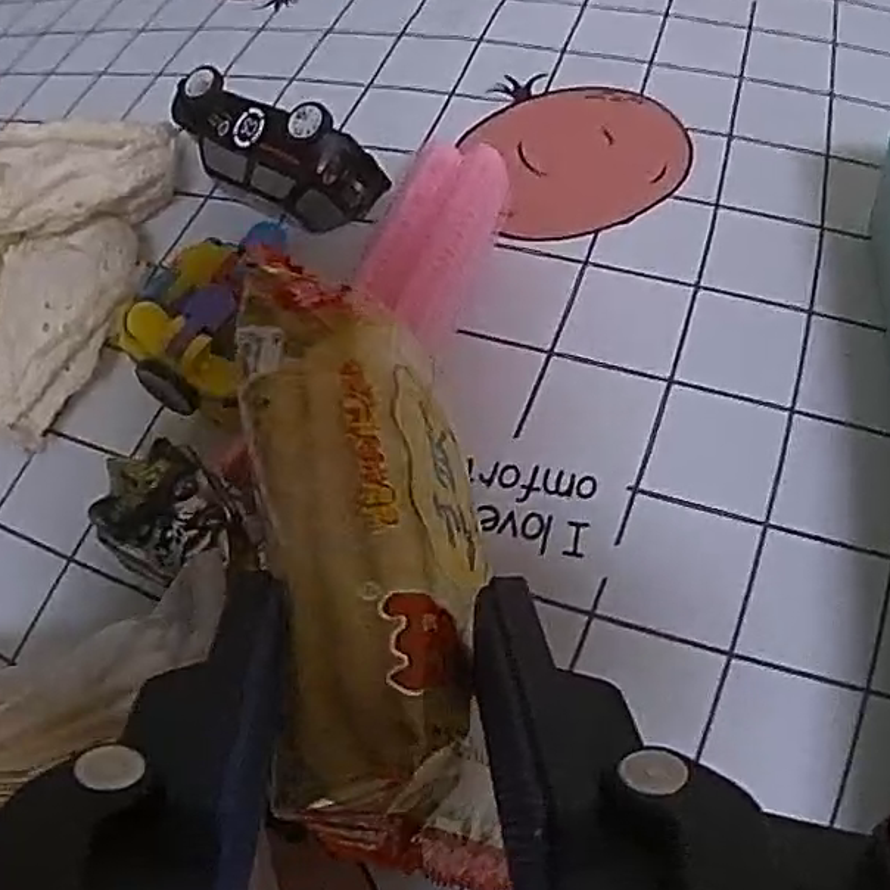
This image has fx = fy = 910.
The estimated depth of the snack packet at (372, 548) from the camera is 120 millimetres.
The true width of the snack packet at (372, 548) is 31 millimetres.
